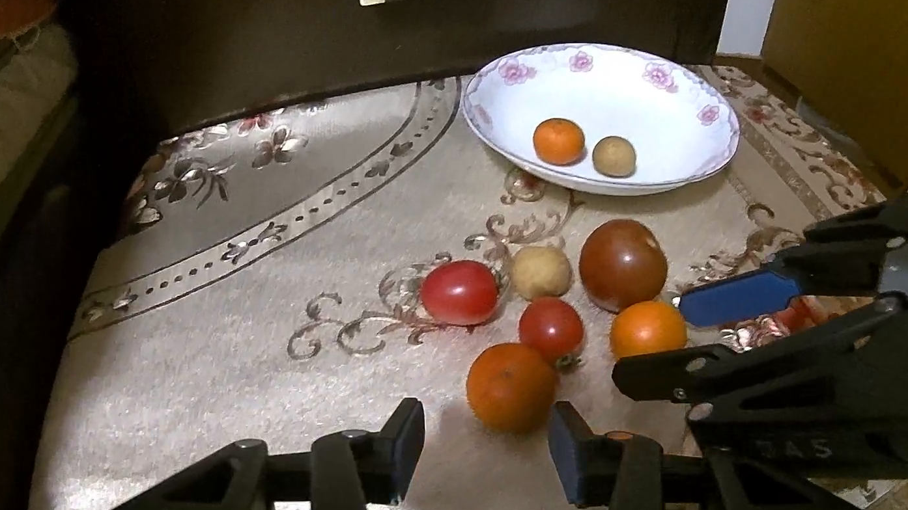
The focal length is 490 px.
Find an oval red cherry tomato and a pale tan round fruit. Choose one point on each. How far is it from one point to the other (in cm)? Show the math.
Oval red cherry tomato: at (458, 291), depth: about 20.9 cm
Pale tan round fruit: at (540, 272), depth: about 21.7 cm
Offset across the image: about 3.7 cm
Depth offset = 21.7 - 20.9 = 0.8 cm
Straight-line distance = sqrt(offset across the image^2 + depth offset^2) = sqrt(3.7^2 + 0.8^2) = 3.8 cm
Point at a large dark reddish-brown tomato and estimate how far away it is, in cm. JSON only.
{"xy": [623, 264], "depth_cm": 20.0}
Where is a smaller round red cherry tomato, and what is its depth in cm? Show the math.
Position in the image: (550, 329)
Edge pixels: (525, 309), (581, 350)
Size in the image = sqrt((581 - 525)^2 + (350 - 309)^2) = 69 px
Physical size: about 2.9 cm
Distance = focal length * physical size / size in the image = 490 * 2.9 / 69 = 20.6 cm
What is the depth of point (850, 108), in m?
0.611
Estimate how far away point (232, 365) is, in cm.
20.7
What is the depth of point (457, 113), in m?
0.331
